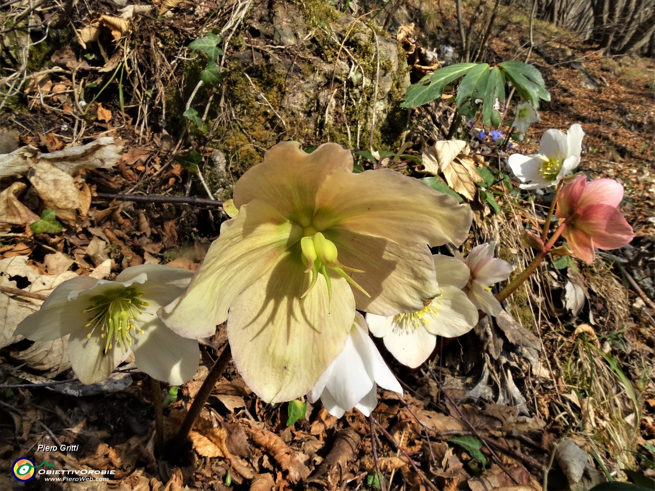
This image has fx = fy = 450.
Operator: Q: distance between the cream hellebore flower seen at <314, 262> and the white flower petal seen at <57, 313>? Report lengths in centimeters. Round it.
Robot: 10
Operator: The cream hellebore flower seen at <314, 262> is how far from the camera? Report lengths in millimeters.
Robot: 144
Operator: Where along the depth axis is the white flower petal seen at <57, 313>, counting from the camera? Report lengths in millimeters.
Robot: 164
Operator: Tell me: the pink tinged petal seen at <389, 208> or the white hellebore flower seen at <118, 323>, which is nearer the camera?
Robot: pink tinged petal
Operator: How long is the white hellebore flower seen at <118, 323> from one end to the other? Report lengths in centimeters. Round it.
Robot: 6
